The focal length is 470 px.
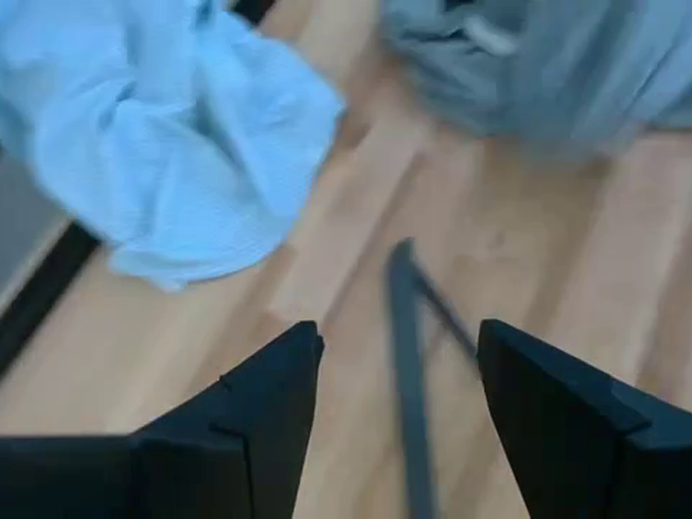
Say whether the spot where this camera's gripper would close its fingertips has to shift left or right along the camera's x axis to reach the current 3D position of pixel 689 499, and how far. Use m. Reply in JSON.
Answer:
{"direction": "right", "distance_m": 0.023}

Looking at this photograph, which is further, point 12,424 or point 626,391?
point 12,424

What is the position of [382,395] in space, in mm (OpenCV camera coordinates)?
(26, 97, 332)

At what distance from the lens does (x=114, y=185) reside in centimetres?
33.6

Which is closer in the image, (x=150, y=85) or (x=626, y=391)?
(x=626, y=391)

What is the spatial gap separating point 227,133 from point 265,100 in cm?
4.7

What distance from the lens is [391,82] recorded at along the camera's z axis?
1.361 feet

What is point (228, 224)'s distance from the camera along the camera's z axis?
358mm

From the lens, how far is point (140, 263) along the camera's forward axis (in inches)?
13.71

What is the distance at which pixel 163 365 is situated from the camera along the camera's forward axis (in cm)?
34.3

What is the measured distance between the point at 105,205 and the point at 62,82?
0.351 feet

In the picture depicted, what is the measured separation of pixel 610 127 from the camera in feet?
1.19

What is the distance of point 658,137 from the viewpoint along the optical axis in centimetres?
39.0

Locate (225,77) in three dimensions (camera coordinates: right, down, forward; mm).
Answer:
(-90, -137, 353)

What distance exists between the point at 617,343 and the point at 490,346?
29.7cm

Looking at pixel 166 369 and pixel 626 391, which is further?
pixel 166 369

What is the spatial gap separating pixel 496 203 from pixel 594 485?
0.33 m

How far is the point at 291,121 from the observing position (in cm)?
37.6

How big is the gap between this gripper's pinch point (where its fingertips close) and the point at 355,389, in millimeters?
237

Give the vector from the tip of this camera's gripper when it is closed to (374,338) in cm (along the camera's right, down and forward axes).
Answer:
(0.7, 3.8, 23.6)

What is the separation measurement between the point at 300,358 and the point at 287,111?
1.073 feet

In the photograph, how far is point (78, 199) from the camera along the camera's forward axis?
337 millimetres

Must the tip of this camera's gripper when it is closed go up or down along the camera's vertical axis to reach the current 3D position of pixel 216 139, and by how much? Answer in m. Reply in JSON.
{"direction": "up", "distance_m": 0.113}

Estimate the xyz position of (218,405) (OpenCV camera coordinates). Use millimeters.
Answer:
(-18, 20, 65)

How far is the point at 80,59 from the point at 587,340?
43.9 cm
